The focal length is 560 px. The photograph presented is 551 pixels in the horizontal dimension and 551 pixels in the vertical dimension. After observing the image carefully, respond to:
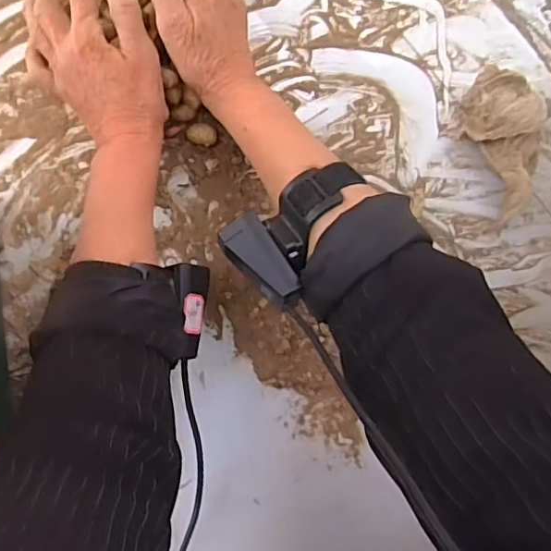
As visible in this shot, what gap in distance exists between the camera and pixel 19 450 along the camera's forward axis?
0.886 ft

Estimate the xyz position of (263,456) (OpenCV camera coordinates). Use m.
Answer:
(-0.012, 0.162, 0.499)

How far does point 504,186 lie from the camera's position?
1.608ft

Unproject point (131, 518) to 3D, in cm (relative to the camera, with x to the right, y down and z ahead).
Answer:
(-6.7, 11.3, 25.7)

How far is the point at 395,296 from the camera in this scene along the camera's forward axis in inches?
12.77

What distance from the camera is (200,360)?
479 millimetres

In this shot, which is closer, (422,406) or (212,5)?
(422,406)

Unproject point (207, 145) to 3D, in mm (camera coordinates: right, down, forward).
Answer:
(-56, -105, 452)

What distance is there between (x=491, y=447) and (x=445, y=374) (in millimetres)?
43

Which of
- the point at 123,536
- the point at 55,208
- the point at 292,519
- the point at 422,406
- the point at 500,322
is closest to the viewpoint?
the point at 123,536

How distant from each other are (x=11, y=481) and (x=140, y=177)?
210 millimetres

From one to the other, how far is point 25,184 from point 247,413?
26.9 centimetres

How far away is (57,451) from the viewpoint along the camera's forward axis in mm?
268

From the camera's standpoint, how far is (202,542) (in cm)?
49.4

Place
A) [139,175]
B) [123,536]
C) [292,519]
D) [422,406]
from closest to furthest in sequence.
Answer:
[123,536] → [422,406] → [139,175] → [292,519]

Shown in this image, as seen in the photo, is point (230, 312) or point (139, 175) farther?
point (230, 312)

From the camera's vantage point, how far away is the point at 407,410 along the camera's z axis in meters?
0.286

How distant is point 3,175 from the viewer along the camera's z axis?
1.444 feet

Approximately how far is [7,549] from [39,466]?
45 millimetres

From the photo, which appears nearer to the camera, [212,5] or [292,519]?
[212,5]

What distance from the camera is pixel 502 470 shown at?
0.793 ft

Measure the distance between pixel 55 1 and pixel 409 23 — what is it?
0.951ft

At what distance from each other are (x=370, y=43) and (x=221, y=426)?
0.356m
